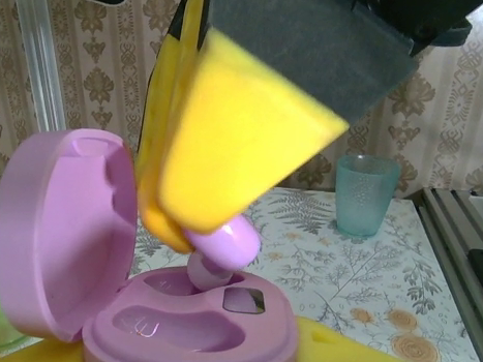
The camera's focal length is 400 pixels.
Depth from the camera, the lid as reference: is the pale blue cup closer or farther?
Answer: Farther.
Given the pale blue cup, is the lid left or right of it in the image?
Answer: Left.
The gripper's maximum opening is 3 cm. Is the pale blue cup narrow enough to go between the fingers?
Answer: Nope.
